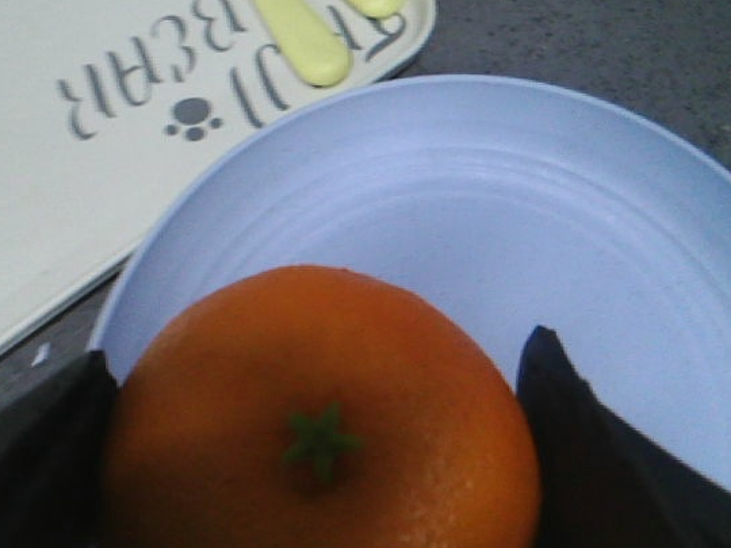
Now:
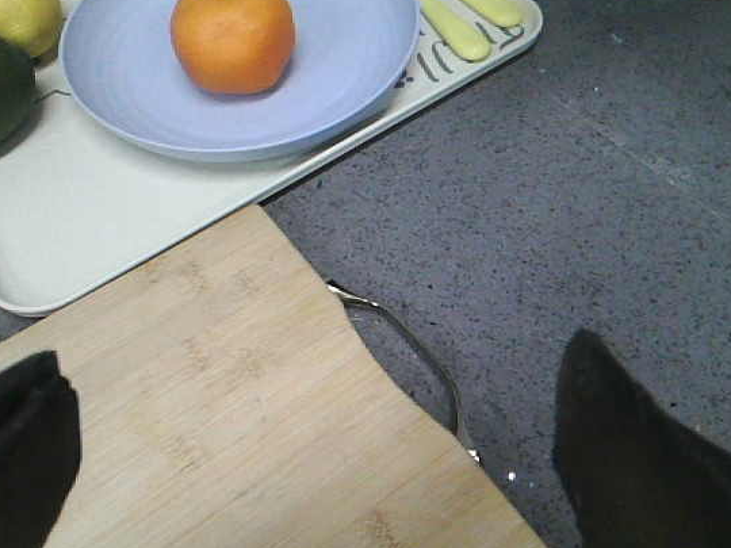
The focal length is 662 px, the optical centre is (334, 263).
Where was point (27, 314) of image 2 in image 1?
out of view
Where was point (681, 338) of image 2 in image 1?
out of view
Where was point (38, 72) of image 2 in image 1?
out of view
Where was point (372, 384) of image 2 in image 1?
out of view
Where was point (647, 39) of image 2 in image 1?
[596, 40]
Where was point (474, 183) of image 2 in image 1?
hidden
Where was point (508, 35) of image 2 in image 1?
[381, 34]
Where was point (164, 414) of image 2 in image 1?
out of view
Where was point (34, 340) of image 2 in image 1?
out of view
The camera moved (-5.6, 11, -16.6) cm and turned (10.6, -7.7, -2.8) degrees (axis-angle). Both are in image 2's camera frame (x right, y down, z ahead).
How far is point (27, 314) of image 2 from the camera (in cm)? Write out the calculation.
Match in image 1: out of view, so can't triangulate
Estimated depth ≈ 33.1 cm
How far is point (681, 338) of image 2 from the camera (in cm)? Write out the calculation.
Match in image 1: out of view, so can't triangulate
Estimated depth ≈ 31.5 cm
